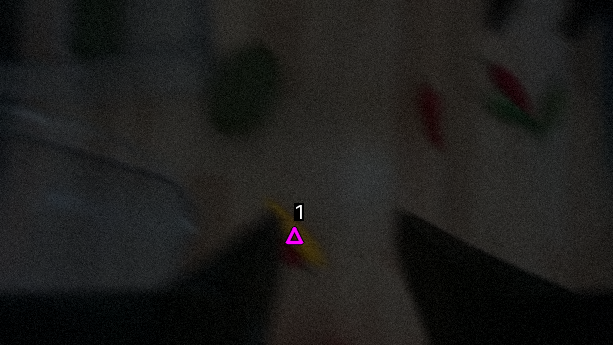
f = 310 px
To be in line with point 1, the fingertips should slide 2.5 centimetres left.
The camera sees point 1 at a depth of 25.7 centimetres.
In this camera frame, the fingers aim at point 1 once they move down.
